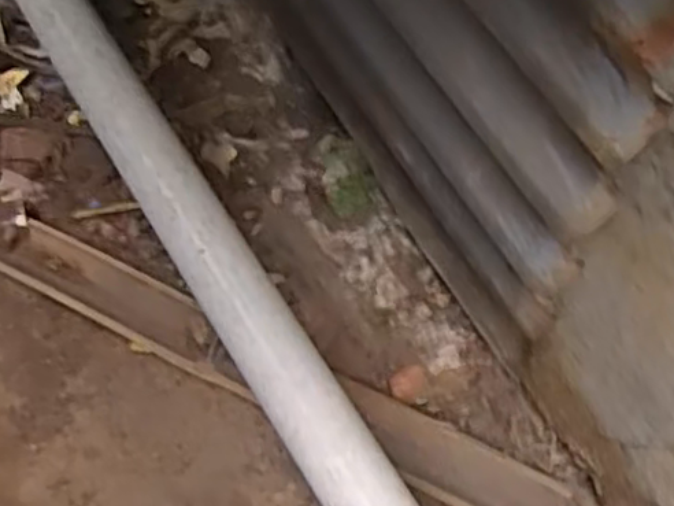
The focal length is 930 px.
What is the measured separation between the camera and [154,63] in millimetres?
859

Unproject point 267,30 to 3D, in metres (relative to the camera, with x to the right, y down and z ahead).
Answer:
(-0.064, -0.206, 0.868)

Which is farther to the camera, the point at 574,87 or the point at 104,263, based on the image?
the point at 104,263

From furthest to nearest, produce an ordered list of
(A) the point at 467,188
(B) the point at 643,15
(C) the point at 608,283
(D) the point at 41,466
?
(D) the point at 41,466, (A) the point at 467,188, (C) the point at 608,283, (B) the point at 643,15

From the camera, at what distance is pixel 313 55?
2.707 feet

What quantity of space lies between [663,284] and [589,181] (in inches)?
2.51

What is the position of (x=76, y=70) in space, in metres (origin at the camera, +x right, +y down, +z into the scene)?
(-0.185, -0.129, 0.662)

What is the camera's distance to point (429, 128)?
60.8 centimetres

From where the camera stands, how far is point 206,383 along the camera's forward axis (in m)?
0.740

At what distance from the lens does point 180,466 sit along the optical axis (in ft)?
2.353

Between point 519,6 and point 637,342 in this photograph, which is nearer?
point 519,6

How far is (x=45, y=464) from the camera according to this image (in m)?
0.717

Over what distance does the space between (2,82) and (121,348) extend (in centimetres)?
30.9

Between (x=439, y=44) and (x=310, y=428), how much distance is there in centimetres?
23.9

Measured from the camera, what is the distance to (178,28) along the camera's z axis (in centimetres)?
86.9

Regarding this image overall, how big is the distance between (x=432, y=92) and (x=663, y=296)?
198 millimetres

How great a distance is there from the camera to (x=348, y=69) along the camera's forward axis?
2.456 feet

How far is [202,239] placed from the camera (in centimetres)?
60.5

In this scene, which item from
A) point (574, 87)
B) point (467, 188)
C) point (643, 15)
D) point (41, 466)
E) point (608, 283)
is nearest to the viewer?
point (643, 15)

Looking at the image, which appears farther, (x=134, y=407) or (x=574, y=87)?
(x=134, y=407)

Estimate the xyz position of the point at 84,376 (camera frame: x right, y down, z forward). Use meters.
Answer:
(-0.204, 0.099, 0.749)

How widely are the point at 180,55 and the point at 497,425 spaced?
1.405ft

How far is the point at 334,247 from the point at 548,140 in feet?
1.039
